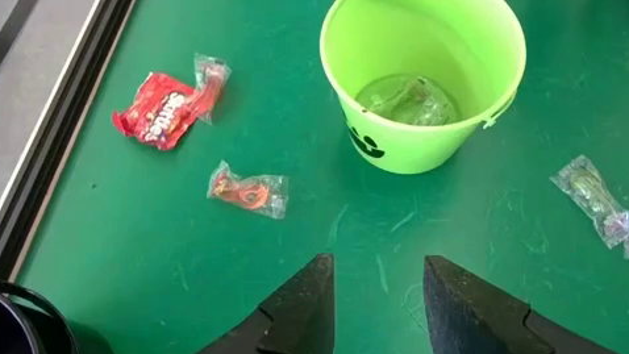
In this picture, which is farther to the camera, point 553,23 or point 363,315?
point 553,23

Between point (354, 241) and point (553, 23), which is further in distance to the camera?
point (553, 23)

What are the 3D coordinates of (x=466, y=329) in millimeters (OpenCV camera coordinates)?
(28, 28, 75)

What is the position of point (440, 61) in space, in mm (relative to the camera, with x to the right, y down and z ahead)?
(119, -109, 399)

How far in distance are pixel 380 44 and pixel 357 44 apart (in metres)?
0.031

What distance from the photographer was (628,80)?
1.332 feet

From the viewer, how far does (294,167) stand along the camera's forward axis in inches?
15.95

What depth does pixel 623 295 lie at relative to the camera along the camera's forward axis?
33.2cm

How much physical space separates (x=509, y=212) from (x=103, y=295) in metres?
0.364

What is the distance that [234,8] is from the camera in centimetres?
48.4

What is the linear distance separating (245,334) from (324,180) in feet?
1.091

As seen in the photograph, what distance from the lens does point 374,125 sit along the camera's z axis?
295 mm

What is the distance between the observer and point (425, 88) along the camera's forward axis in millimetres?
404

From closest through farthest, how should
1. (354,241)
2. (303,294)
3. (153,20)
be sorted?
1. (303,294)
2. (354,241)
3. (153,20)

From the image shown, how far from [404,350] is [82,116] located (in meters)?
0.384

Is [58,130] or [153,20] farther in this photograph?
[153,20]

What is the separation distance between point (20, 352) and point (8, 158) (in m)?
1.312

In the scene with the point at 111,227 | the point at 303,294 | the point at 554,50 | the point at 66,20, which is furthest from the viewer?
the point at 66,20

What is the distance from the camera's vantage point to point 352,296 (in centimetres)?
35.4

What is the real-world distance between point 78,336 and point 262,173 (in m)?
0.209

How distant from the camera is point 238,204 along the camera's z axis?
392 millimetres

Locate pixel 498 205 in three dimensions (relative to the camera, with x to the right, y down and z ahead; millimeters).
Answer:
(165, 26, 372)

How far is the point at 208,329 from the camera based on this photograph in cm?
35.5
